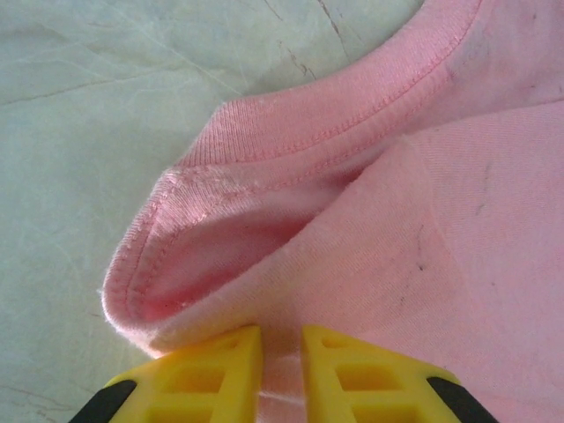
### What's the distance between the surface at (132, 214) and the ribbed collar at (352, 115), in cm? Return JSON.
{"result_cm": 6.5}

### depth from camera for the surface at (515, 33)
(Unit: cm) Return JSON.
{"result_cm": 12.2}

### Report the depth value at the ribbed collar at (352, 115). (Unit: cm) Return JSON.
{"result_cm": 9.9}

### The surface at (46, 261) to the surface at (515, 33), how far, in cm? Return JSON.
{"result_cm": 16.2}

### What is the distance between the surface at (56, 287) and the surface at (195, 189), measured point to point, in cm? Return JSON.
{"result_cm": 3.8}

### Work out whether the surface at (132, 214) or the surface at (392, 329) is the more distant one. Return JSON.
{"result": "surface at (392, 329)"}

